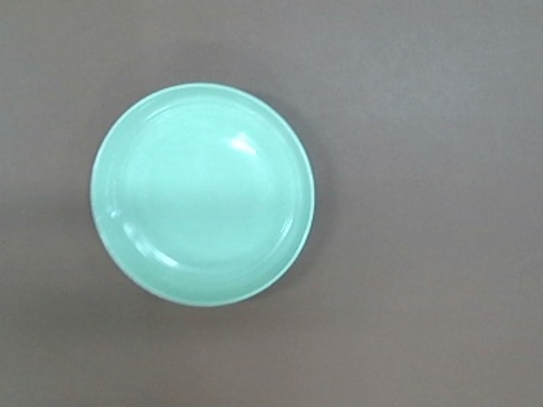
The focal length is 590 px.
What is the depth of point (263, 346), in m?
0.578
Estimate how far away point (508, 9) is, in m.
0.521
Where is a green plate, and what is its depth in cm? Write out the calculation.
Position in the image: (202, 176)
Opposite edges: (90, 195), (313, 195)
Apparent size = 313 - 90 = 223 px
True size ≈ 19.8 cm
Distance from the camera = focal length * true size / apparent size = 590 * 19.8 / 223 = 52.4 cm
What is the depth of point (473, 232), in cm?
55.8
